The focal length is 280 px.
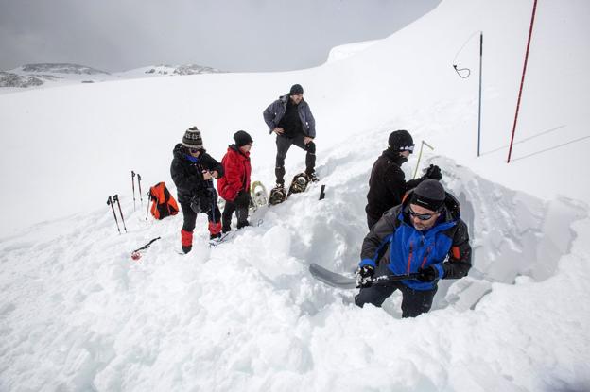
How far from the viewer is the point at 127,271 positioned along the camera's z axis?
159 inches

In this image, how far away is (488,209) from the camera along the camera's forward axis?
4523 mm

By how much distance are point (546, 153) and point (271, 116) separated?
4.88 m

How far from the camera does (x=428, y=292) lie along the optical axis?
319 centimetres

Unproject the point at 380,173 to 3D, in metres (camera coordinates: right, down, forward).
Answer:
(1.10, -0.29, 3.60)

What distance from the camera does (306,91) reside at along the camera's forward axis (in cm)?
1521

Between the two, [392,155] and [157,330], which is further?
[392,155]

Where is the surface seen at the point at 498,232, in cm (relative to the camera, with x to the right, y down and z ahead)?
(312, 56, 427)

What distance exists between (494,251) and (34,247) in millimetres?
8303

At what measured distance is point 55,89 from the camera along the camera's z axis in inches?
635

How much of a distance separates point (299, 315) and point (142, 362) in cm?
157

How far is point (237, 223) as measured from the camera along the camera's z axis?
5203 mm

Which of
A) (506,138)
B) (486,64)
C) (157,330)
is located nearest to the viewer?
(157,330)

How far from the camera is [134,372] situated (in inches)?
101

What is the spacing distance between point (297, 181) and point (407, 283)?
3.29 meters

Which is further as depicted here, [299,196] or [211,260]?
[299,196]

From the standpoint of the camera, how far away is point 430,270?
278cm

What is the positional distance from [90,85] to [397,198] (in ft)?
66.4

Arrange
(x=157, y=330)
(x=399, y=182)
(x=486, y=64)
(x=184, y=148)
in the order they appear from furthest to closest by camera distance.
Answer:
(x=486, y=64)
(x=184, y=148)
(x=399, y=182)
(x=157, y=330)

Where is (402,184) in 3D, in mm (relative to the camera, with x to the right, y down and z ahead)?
(1355, -143, 3521)

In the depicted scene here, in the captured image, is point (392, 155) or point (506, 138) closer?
point (392, 155)

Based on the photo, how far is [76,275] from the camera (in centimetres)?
425

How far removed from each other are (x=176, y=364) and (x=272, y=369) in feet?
3.03
